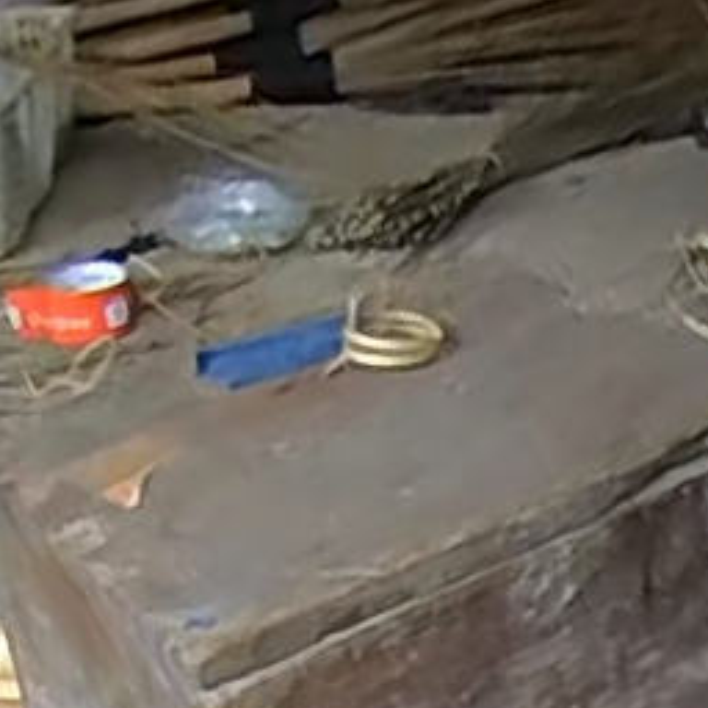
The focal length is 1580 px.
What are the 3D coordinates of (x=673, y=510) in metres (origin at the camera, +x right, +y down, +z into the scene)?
(0.128, 0.063, 0.634)

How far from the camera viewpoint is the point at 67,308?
1.305 metres

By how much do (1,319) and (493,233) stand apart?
1.519 feet

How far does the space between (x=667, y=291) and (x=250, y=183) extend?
1.394 feet

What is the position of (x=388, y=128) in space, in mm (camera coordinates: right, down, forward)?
(40, -262, 1881)

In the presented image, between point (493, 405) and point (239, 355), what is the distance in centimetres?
12.8

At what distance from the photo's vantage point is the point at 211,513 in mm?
609

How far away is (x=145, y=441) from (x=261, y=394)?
0.062 metres

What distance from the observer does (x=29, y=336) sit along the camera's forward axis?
4.241ft

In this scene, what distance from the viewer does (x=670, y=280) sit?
1.335 meters

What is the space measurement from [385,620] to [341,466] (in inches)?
3.40

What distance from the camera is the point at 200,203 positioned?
1507 mm

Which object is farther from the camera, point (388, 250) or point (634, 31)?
point (634, 31)

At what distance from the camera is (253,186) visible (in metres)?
1.519

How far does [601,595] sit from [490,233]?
2.941ft

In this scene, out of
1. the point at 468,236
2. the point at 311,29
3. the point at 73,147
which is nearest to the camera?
the point at 468,236

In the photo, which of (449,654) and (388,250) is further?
(388,250)

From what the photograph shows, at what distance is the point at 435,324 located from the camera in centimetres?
73.4

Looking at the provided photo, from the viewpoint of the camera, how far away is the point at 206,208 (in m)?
1.493

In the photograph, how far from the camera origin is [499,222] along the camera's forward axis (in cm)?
150.7

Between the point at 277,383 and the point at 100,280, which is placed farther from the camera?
the point at 100,280

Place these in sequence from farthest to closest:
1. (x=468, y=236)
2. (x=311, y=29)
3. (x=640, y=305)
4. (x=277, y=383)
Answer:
(x=311, y=29)
(x=468, y=236)
(x=640, y=305)
(x=277, y=383)

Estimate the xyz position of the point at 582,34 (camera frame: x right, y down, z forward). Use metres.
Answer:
(0.277, -0.385, 1.960)
